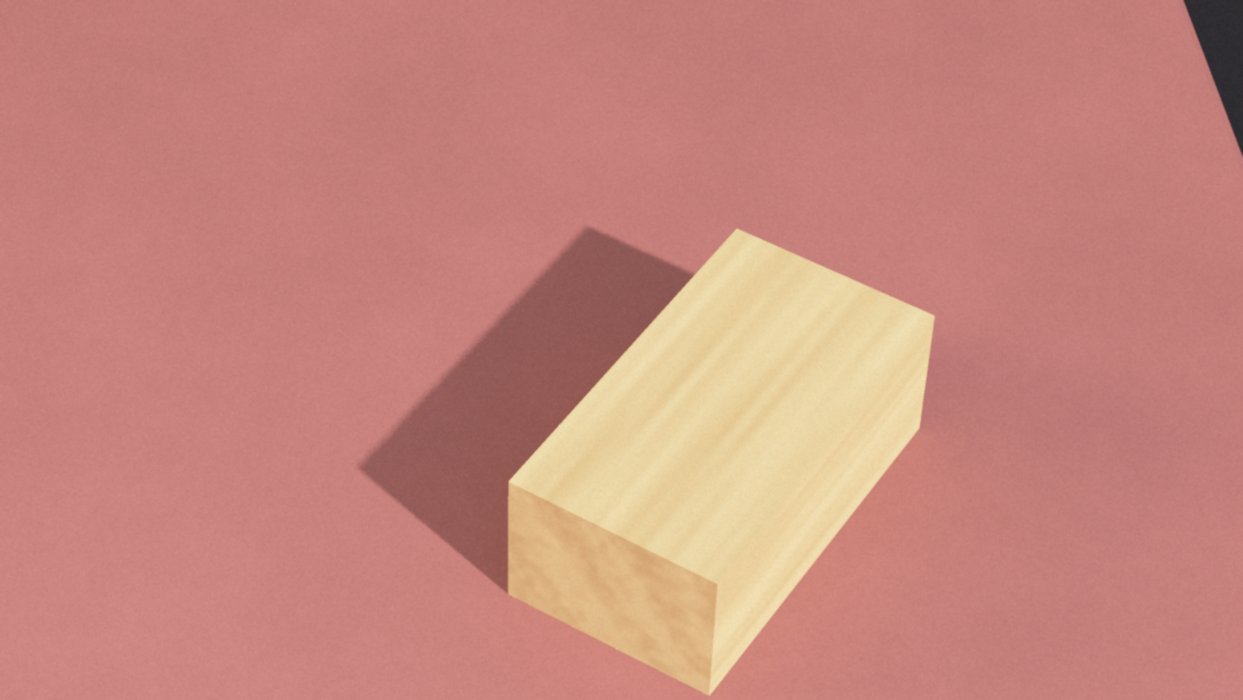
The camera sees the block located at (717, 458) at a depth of 45.8 cm.
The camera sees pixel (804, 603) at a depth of 47.2 cm.
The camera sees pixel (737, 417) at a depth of 46.4 cm.
